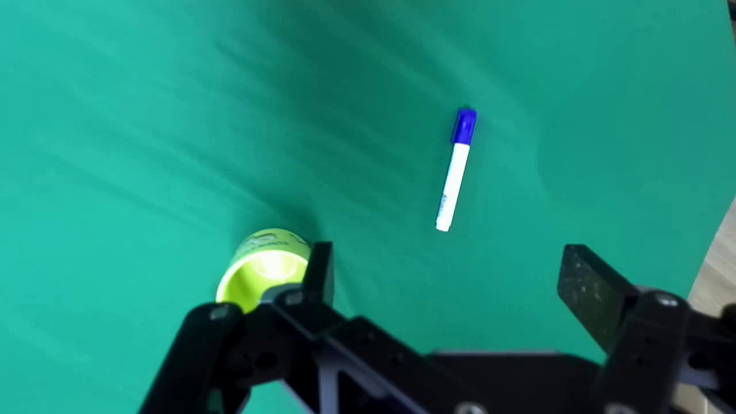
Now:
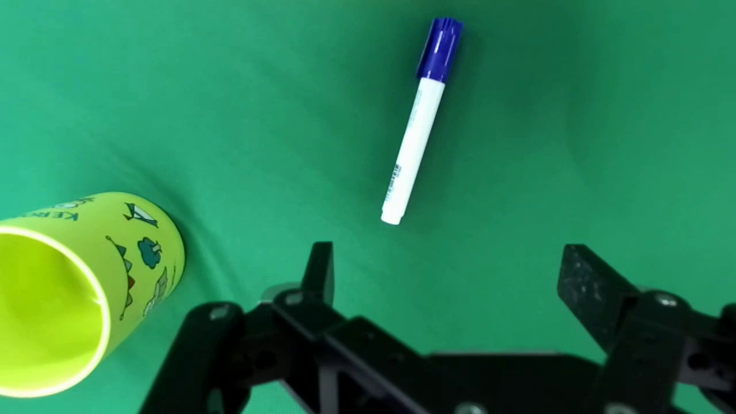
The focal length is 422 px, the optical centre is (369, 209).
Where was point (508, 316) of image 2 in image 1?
[513, 282]
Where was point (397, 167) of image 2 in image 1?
[444, 196]
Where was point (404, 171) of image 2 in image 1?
[449, 198]
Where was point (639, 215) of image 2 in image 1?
[581, 211]
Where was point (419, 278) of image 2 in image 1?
[459, 264]
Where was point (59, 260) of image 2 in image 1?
[239, 277]
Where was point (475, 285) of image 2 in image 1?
[493, 265]
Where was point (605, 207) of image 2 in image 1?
[563, 208]
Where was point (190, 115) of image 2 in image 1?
[318, 176]
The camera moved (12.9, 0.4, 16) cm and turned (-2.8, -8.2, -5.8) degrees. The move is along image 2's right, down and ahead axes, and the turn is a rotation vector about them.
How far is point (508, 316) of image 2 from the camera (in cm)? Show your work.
In image 1: (513, 282)
Lens distortion: small
Without the rotation = (513, 282) rotated by (2.8, 8.2, 5.8) degrees = (575, 283)
Parallax in x = 575 - 508 = 67 px
Pixels from centre = 575 - 369 = 206 px
Depth = (focal length * move right - pixels from centre * move ahead) / parallax = (422 * 12.9 - 206 * 16) / 67 = (5443.8 - 3296) / 67 = 2147.8 / 67 = 32.1 cm
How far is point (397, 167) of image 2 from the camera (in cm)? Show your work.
In image 1: (444, 196)
Lens distortion: small
Without the rotation = (444, 196) rotated by (2.8, 8.2, 5.8) degrees = (511, 186)
Parallax in x = 511 - 397 = 114 px
Pixels from centre = 511 - 369 = 142 px
Depth = (focal length * move right - pixels from centre * move ahead) / parallax = (422 * 12.9 - 142 * 16) / 114 = (5443.8 - 2272) / 114 = 3171.8 / 114 = 27.8 cm
